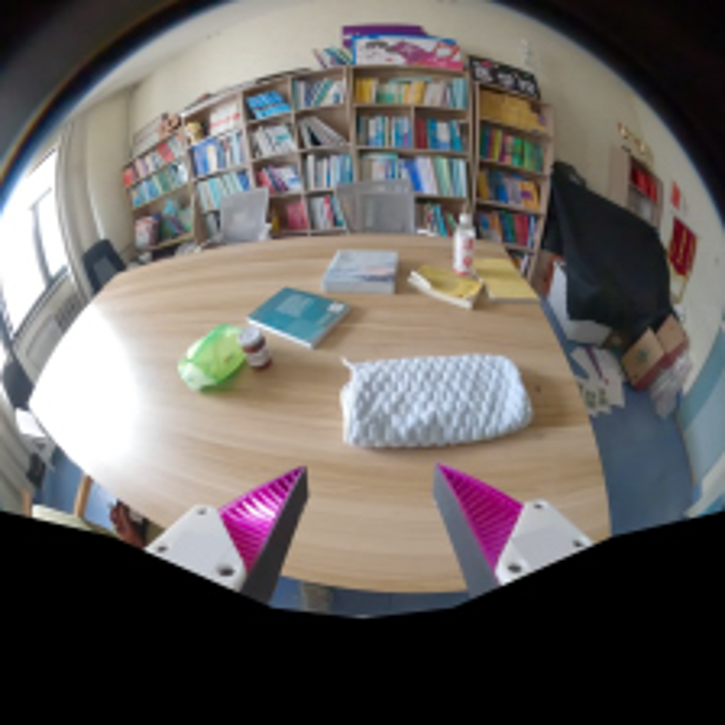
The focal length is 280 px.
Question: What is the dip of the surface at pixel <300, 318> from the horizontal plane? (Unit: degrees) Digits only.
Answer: 2

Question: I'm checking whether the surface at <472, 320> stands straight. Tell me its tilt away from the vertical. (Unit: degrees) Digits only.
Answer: 90

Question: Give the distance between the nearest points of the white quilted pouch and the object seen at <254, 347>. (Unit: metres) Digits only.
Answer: 0.174

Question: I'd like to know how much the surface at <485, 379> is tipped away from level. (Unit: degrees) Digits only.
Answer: 3

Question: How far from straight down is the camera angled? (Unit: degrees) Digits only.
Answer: 44

